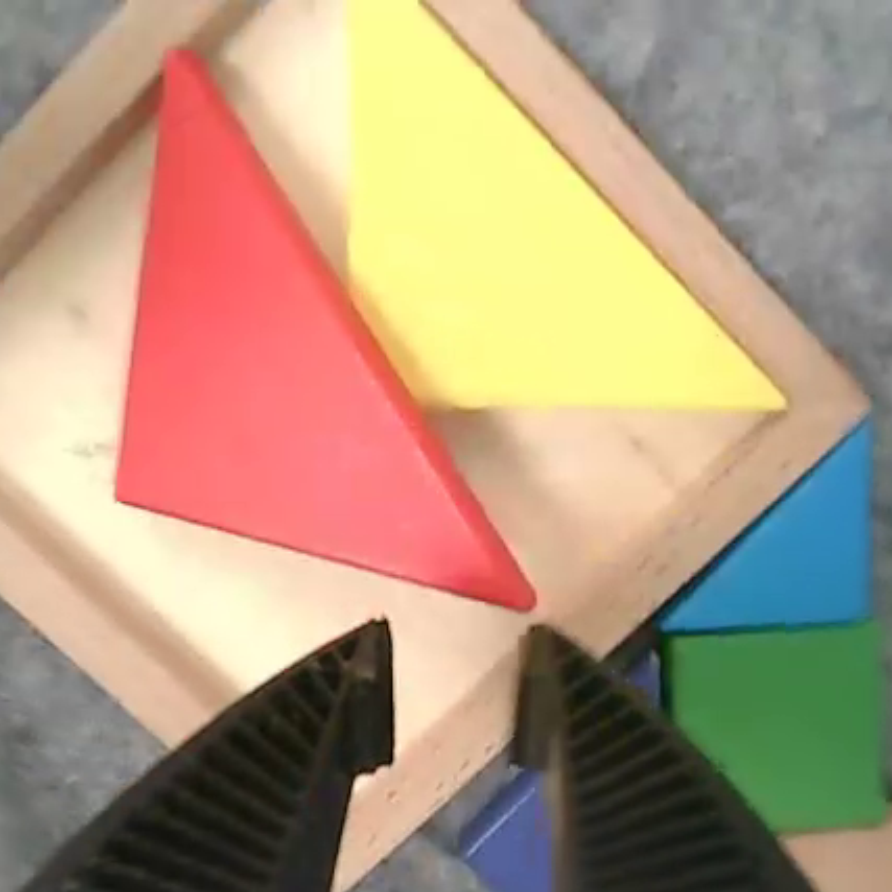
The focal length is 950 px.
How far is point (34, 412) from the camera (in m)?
0.15
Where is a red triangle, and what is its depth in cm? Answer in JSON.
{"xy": [276, 429], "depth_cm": 14.1}
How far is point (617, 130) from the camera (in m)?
0.14
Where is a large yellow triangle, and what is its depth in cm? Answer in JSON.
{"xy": [504, 287], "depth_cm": 14.7}
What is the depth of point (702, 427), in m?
0.15
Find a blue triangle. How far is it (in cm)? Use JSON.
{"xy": [796, 569], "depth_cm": 15.5}
